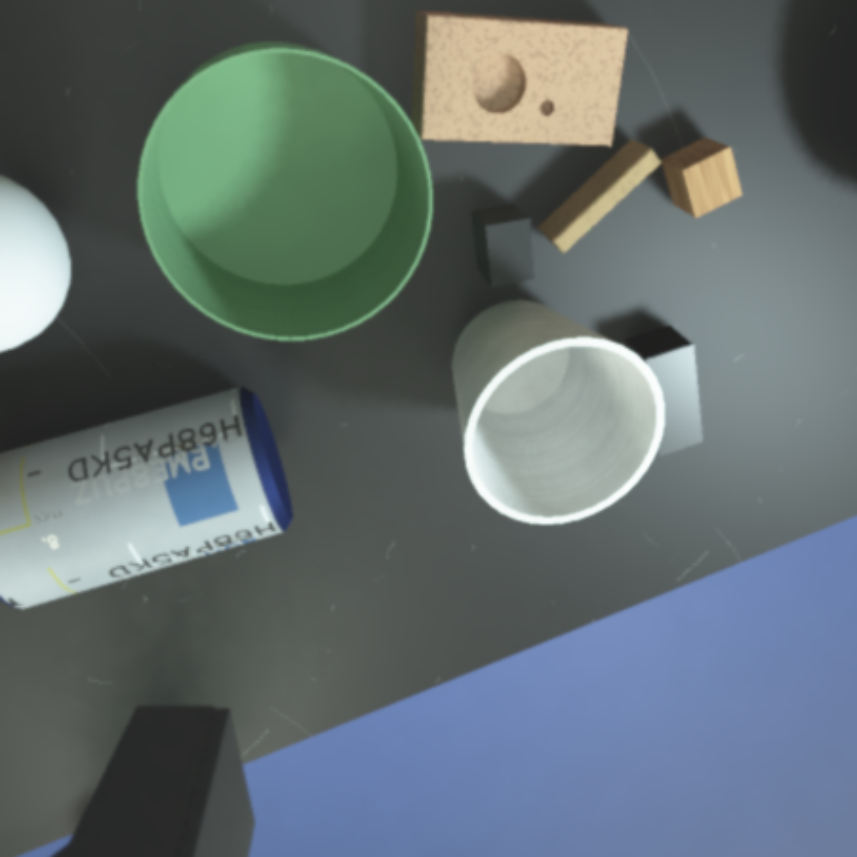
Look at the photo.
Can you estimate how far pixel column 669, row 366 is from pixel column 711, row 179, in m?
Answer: 0.09 m
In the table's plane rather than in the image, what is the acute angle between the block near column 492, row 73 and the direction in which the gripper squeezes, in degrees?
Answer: 3°
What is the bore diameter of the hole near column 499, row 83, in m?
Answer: 0.02 m
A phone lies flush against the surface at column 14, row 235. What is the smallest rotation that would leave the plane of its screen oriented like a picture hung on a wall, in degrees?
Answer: 38°
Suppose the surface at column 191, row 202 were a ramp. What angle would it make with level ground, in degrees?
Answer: 0°
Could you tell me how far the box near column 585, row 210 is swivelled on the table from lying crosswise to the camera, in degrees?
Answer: 42°
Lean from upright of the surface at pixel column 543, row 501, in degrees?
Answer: 10°
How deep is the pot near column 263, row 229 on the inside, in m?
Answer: 0.05 m
